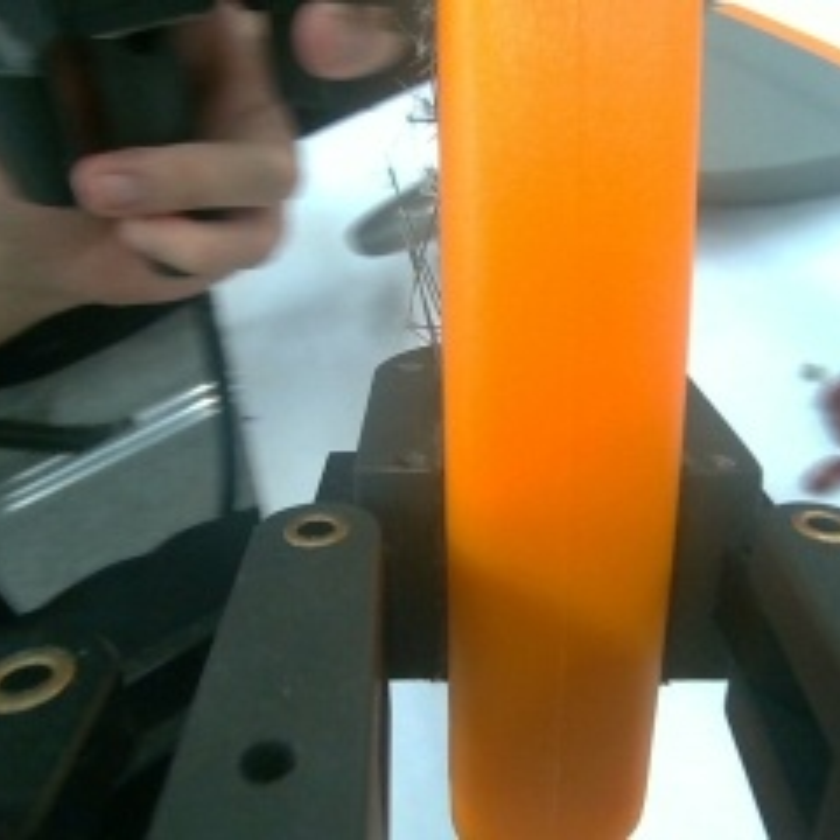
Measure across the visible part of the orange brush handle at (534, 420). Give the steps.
Actual size ≈ 2.0 cm
Edges: (446, 420), (684, 420)
Size in the image = 684 − 446 = 238 px
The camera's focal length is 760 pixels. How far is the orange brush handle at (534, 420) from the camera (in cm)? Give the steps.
Distance = focal length × actual size / size in the image = 760 × 2.0 / 238 = 6.4 cm
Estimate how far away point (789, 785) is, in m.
0.06
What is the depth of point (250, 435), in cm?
31.5
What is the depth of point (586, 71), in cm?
5.8
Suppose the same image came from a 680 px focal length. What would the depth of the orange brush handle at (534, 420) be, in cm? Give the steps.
Distance = focal length × actual size / size in the image = 680 × 2.0 / 238 = 5.7 cm
